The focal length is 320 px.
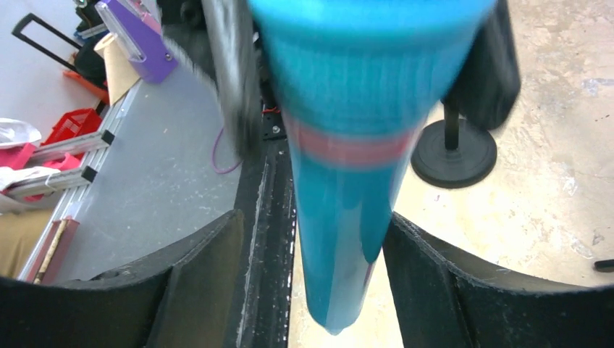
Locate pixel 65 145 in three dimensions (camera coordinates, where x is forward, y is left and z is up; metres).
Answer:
(0.787, 0.627, 0.083)

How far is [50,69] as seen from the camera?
7.211 feet

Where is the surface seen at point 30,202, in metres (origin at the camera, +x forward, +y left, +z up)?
(0.776, 0.707, -0.061)

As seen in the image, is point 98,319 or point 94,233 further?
point 94,233

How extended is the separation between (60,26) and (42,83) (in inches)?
16.40

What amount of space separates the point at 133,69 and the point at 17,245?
0.519 m

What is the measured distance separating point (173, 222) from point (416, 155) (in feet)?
1.360

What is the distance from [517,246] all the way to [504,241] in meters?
0.013

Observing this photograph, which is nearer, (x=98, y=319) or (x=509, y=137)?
(x=98, y=319)

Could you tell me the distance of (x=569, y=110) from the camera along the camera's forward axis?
407 mm

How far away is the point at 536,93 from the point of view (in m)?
0.438

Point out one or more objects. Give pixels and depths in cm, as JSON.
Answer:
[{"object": "blue handle", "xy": [340, 240], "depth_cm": 10.4}]

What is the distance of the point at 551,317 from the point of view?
4.6 cm

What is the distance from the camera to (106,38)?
2.713 feet

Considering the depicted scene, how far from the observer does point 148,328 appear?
67 mm

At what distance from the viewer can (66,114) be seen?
7.447ft

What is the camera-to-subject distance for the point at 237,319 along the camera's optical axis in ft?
1.341

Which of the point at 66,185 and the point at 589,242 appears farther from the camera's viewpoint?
the point at 66,185
